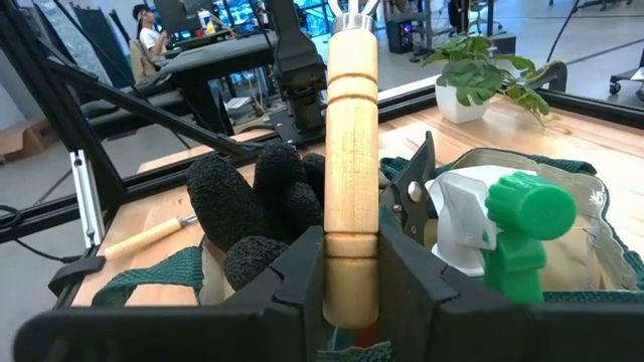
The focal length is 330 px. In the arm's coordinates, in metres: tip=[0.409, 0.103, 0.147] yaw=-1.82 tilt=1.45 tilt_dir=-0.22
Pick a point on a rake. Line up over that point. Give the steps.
Rake: pixel (351, 151)
Spot straight below the gripper: (350, 239)
Gap right in the picture ≈ 0.006 m
Gap up in the picture ≈ 0.009 m
Picture right, in the arm's axes = (cos(yaw), sin(yaw)) = (cos(-1.82), sin(-1.82)) = (-0.247, -0.969)
Picture up, in the arm's axes = (-sin(yaw), cos(yaw)) = (0.969, -0.247)
Move = gap right * picture right + gap up * picture up = 0.006 * (-0.247, -0.969) + 0.009 * (0.969, -0.247) = (0.007, -0.008) m
New position = tip + move = (0.409, 0.103) + (0.007, -0.008) = (0.416, 0.095) m
Length of the move = sqrt(0.007^2 + (-0.008)^2) = 0.011 m
Already lined up (within 0.02 m)? 0.011 < 0.02, so yes
